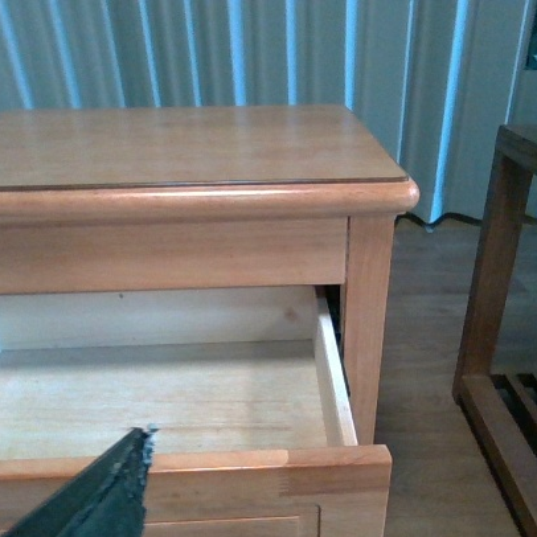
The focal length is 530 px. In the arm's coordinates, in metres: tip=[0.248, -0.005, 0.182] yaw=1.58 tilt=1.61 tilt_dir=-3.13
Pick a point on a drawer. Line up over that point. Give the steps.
Drawer: pixel (269, 499)
Spot straight below the gripper: below the picture
Gap right in the picture: about -0.028 m
Gap up in the picture: about 0.135 m
Picture right, in the arm's axes = (cos(yaw), sin(yaw)) = (cos(1.58), sin(1.58)) = (-0.009, 1.000)
Picture up, in the arm's axes = (-sin(yaw), cos(yaw)) = (-1.000, -0.009)
Move = gap right * picture right + gap up * picture up = -0.028 * (-0.009, 1.000) + 0.135 * (-1.000, -0.009) = (-0.135, -0.029) m
Target = tip + move = (0.248, -0.005) + (-0.135, -0.029) = (0.113, -0.034) m
Length of the move = sqrt((-0.135)^2 + (-0.029)^2) = 0.138 m
Already lined up (within 0.02 m)? 0.138 >= 0.02, so no
